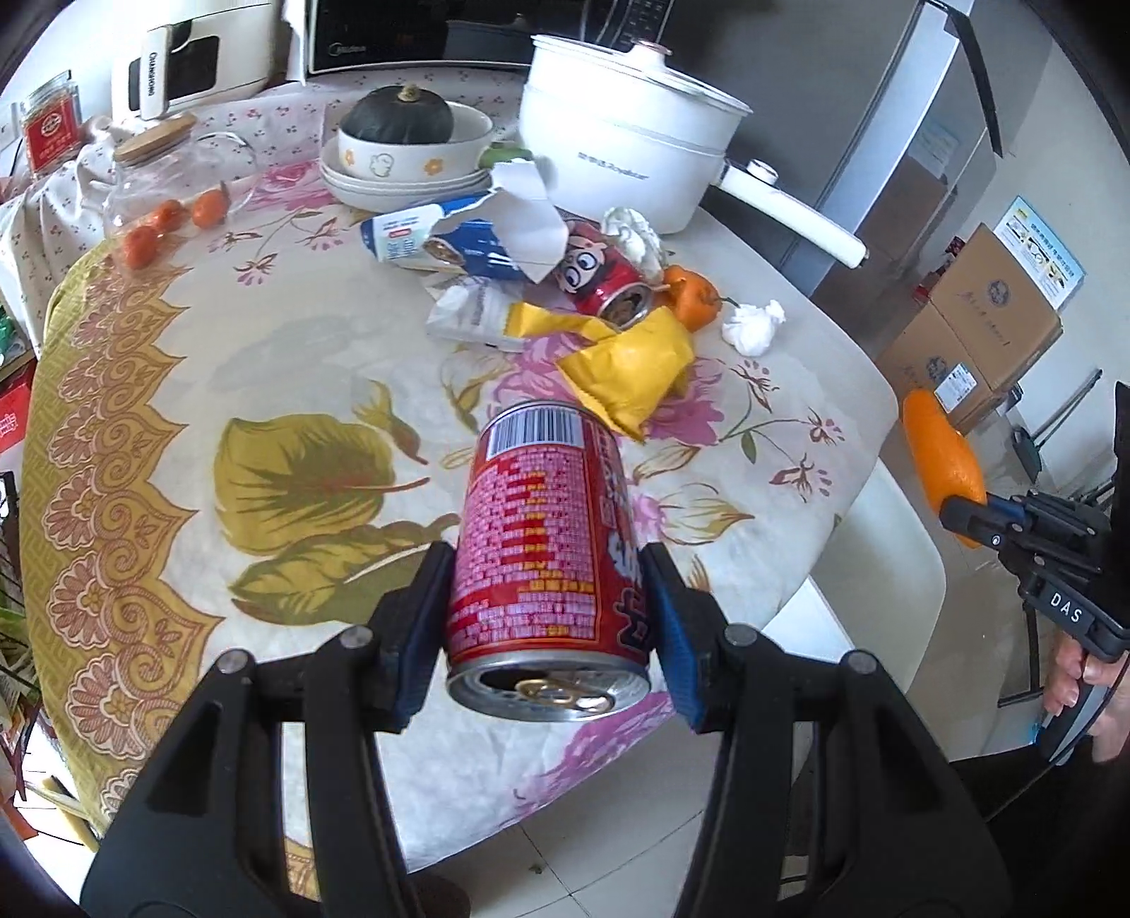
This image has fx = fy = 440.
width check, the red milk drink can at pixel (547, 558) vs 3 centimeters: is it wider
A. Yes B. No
A. Yes

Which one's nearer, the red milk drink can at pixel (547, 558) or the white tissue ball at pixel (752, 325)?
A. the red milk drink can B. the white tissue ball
A. the red milk drink can

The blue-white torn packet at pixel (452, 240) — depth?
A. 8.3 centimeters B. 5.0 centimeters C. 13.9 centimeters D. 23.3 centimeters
D. 23.3 centimeters

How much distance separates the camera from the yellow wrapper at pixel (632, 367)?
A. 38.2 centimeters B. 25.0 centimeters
B. 25.0 centimeters

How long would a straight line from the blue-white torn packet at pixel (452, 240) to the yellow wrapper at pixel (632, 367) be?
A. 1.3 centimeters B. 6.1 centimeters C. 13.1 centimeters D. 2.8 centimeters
C. 13.1 centimeters

